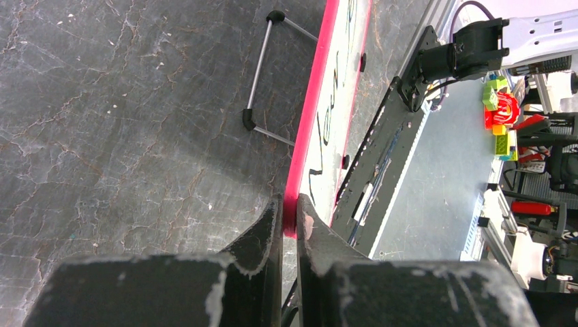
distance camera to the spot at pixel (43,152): 0.230 m
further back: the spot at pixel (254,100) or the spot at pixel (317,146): the spot at pixel (254,100)
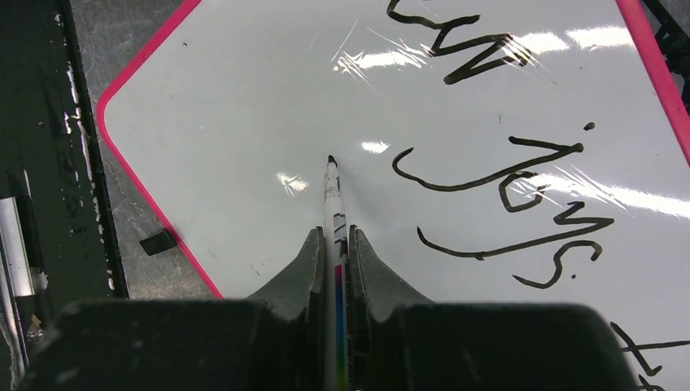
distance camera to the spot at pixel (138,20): 0.266 m
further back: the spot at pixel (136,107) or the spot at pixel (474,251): the spot at pixel (136,107)
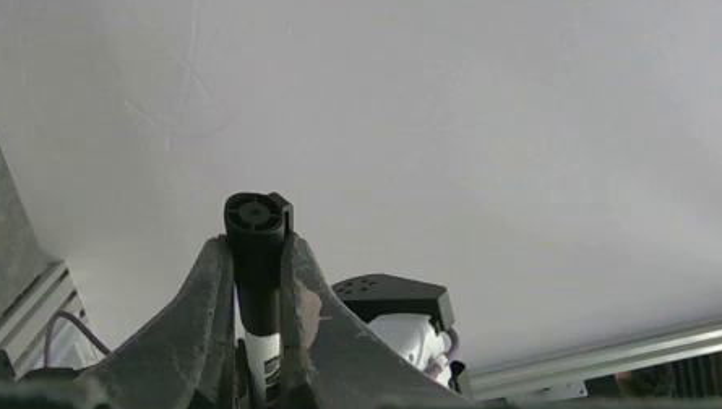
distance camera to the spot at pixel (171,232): 0.861 m
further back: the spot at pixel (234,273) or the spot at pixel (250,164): the spot at pixel (250,164)
